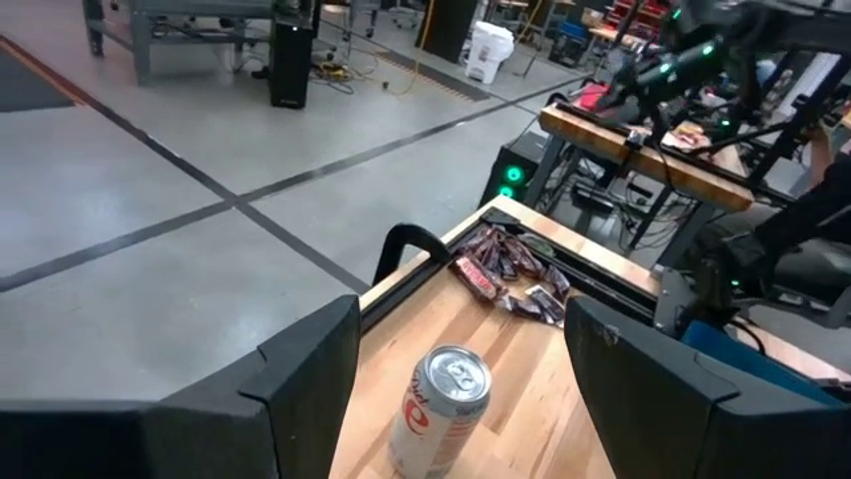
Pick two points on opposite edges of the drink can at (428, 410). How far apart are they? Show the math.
Physical span ≈ 6.0 cm
Endpoints: (403, 400), (473, 429)
Span in the image = √((473 - 403)² + (429 - 400)²) = 76 px
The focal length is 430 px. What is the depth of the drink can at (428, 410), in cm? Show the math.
Depth = focal length · physical span / span in the image = 430 · 6.0 / 76 = 33.9 cm
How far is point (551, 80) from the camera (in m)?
6.121
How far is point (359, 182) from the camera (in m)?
2.605
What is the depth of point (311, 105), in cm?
339.7
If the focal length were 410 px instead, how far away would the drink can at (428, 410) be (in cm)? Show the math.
Depth = focal length · physical span / span in the image = 410 · 6.0 / 76 = 32.4 cm
